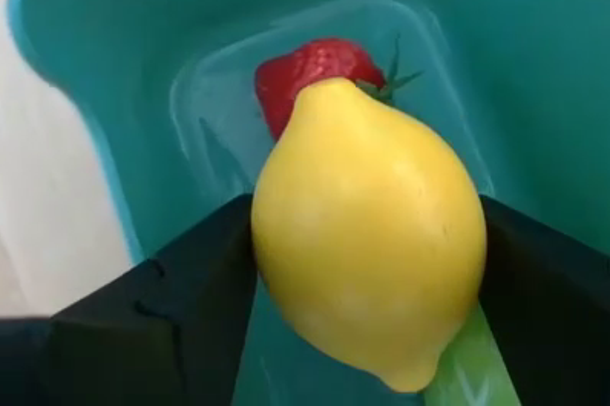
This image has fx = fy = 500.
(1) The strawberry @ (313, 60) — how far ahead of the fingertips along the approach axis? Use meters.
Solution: 0.027 m
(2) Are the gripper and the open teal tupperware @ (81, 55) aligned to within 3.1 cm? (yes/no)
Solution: no
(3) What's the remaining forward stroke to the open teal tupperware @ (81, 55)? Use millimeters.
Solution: 6 mm
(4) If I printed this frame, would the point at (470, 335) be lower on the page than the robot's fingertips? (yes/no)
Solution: yes
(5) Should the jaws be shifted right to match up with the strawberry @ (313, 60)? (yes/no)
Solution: no
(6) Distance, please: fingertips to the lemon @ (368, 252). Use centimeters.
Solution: 3.1 cm
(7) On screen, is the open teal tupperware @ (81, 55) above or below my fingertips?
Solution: above
